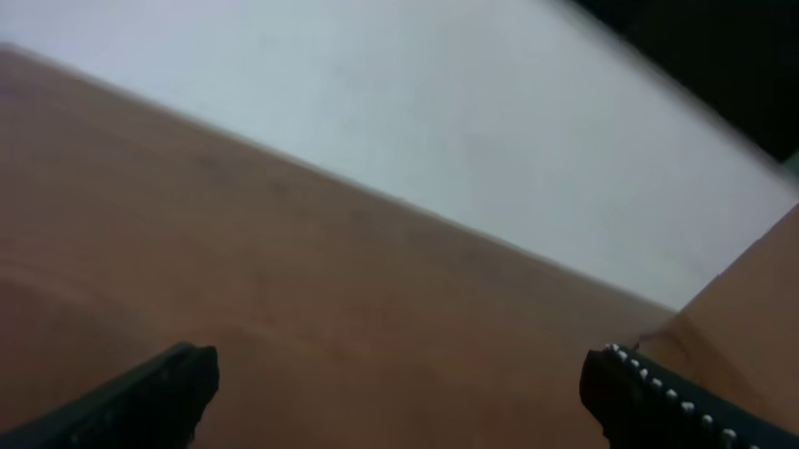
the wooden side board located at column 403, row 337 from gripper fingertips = 31.4 centimeters
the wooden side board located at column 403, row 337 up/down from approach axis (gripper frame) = 20.3 centimeters down
